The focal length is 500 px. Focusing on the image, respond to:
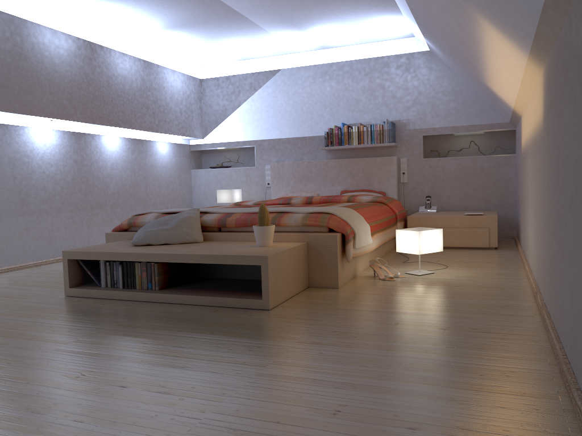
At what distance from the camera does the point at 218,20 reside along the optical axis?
5102 millimetres

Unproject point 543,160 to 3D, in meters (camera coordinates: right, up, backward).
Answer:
(1.31, 0.30, -2.61)

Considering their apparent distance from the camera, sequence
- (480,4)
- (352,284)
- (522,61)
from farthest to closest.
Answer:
1. (352,284)
2. (522,61)
3. (480,4)

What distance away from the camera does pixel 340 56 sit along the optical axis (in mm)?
6269

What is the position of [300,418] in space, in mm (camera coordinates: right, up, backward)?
(28, -594, -1495)

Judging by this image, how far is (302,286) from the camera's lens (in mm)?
3280

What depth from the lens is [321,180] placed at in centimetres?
637

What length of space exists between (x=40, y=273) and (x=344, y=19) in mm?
3801

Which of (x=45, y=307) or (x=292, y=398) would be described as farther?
(x=45, y=307)

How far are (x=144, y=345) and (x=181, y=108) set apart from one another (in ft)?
15.9

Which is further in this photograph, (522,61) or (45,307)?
(45,307)

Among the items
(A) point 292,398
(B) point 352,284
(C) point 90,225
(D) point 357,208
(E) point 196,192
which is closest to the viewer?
(A) point 292,398

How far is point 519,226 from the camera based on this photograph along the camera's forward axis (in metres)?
4.96

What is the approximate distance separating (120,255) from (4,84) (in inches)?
84.9

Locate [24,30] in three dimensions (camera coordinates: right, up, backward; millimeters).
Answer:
(-2316, 1629, -4384)

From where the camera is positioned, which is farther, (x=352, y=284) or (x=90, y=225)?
(x=90, y=225)

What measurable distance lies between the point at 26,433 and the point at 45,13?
4258mm

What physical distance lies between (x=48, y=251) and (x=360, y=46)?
4.21 meters

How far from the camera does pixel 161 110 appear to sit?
618 centimetres

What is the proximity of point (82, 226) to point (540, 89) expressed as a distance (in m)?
4.43

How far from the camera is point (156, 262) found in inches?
125

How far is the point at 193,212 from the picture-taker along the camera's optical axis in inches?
148

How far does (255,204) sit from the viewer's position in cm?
561
